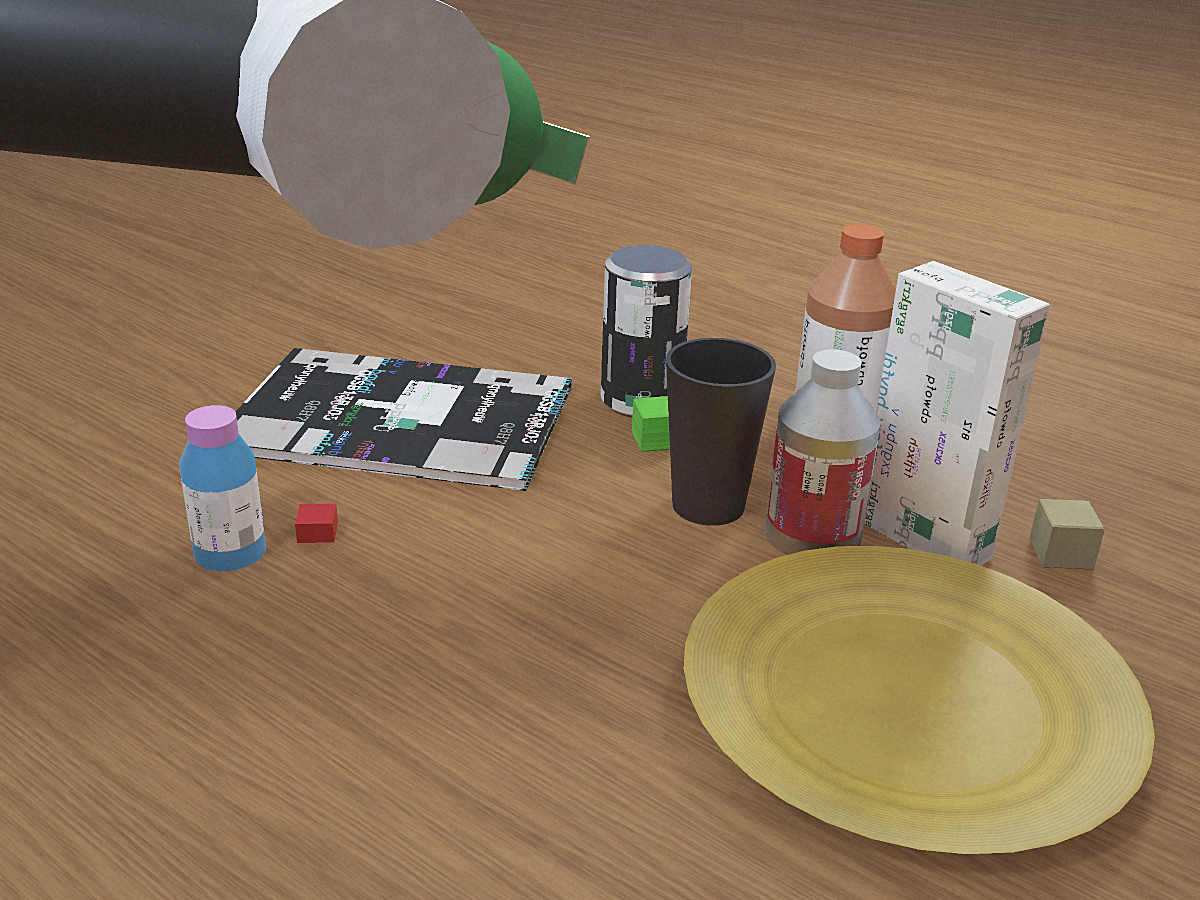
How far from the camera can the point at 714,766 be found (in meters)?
0.655

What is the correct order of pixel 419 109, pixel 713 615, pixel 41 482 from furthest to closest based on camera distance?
pixel 41 482 > pixel 713 615 > pixel 419 109

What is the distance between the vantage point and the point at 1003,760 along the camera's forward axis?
66.0cm

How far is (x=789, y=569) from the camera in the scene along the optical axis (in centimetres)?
78.4

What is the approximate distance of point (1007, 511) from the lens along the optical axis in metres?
0.880

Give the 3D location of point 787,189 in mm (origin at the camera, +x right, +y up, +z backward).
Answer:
(223, 309, -1482)

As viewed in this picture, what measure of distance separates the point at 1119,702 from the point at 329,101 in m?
0.539

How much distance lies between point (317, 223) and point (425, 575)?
17.03 inches

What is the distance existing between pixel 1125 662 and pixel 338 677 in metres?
0.447

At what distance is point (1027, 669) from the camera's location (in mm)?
723

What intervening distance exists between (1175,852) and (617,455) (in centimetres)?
45.9

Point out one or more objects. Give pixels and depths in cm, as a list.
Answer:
- cube [1066, 534]: 80.7 cm

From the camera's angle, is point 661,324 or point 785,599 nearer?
point 785,599

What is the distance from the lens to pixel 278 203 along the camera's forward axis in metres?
1.388

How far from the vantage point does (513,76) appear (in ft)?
1.659

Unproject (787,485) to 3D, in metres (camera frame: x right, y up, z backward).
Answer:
(0.121, -0.023, -0.803)

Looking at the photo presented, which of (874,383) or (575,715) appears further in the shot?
(874,383)

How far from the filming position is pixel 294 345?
3.534ft
